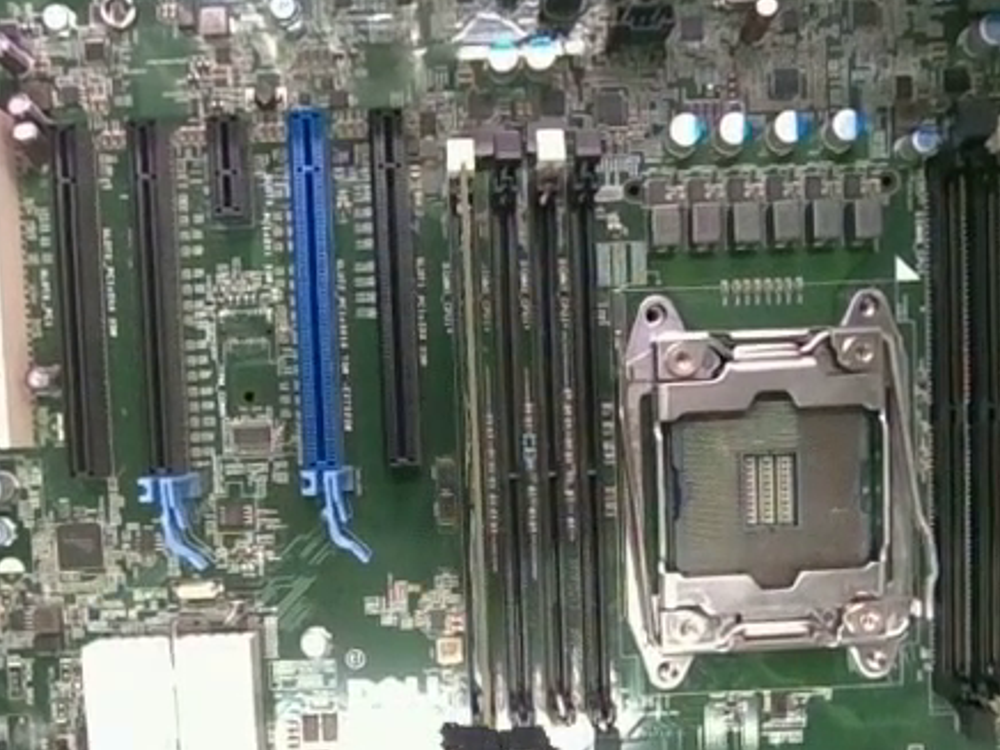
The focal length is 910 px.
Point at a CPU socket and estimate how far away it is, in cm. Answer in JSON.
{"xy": [776, 521], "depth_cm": 23.7}
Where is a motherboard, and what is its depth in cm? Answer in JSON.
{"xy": [563, 326], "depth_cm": 23.6}
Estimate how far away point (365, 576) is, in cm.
24.1
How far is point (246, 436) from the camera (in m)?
0.238
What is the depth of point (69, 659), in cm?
24.2
